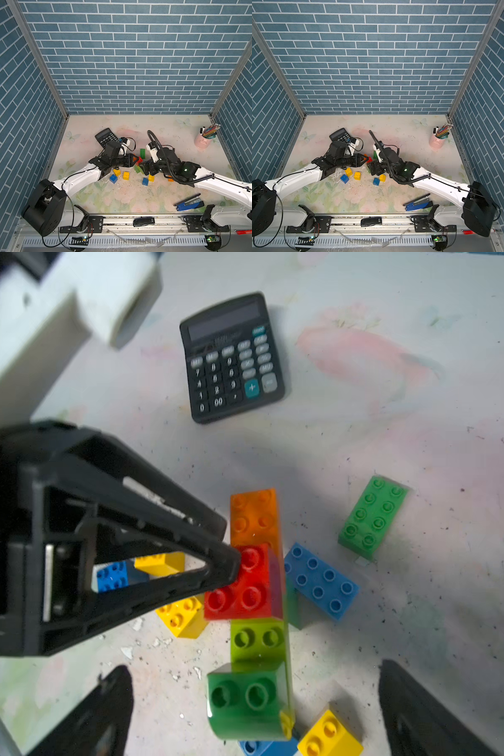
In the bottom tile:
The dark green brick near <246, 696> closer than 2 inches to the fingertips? Yes.
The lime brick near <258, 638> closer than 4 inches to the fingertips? Yes.
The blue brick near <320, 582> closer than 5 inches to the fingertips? No.
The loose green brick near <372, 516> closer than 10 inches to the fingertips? Yes.
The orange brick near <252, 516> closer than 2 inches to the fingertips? No.
